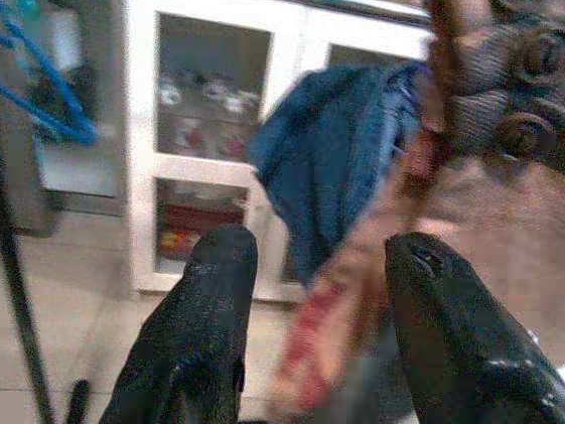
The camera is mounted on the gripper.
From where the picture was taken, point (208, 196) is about 108 cm away.
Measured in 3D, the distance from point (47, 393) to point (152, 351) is 74 cm.
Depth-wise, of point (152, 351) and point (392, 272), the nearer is point (152, 351).
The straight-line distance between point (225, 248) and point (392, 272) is 4 cm.
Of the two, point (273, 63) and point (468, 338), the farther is point (273, 63).
